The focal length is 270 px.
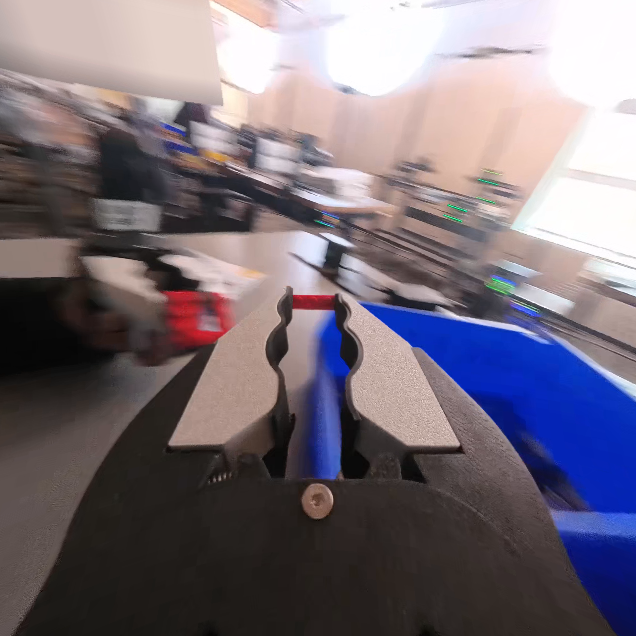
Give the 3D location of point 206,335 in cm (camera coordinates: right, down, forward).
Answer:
(-6.0, 0.9, 14.4)

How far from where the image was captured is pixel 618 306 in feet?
8.600

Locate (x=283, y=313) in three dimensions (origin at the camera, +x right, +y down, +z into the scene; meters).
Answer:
(-0.015, -0.002, 0.117)

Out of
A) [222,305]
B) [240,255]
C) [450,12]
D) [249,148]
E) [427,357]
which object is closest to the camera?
[427,357]

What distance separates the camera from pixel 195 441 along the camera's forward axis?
64mm

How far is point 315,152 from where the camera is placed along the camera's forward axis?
138.3cm

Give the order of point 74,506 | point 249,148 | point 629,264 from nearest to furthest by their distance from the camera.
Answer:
point 74,506, point 249,148, point 629,264

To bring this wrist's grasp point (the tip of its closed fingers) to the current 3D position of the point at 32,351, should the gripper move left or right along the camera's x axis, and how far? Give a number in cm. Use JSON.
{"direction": "left", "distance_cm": 25.5}

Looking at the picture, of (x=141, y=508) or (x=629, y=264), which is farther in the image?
(x=629, y=264)

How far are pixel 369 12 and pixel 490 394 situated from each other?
5132 millimetres

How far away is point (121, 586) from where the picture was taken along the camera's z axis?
1.59 inches

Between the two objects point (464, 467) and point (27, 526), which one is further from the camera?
point (27, 526)

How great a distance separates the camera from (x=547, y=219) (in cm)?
294.2

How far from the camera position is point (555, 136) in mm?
2703

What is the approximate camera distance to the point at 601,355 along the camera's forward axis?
253.1 centimetres

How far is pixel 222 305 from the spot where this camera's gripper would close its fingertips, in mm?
55

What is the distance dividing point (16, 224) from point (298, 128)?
4331mm

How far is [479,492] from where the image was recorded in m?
0.056

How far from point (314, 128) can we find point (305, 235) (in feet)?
15.442

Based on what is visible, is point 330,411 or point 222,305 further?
point 330,411

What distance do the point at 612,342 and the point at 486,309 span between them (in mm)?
1435

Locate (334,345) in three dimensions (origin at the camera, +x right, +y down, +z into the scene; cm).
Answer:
(2.0, 3.4, 32.4)

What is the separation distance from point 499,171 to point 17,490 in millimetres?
4091

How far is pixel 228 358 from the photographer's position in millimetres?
88

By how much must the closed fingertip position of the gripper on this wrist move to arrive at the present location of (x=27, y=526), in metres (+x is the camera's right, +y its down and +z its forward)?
(-0.184, 0.148, 0.018)

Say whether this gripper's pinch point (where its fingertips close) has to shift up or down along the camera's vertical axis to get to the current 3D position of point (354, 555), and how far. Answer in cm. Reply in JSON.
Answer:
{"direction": "down", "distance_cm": 5.4}

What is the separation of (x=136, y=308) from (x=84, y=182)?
439.0 cm
